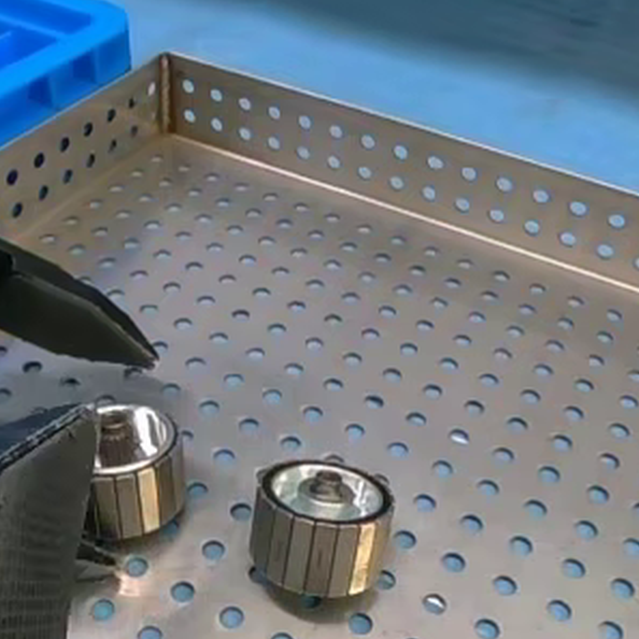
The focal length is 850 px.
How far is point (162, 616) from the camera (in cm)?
21.5
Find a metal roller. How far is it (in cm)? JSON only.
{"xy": [323, 513], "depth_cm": 21.0}
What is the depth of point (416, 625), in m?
0.217
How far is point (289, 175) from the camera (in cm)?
37.4
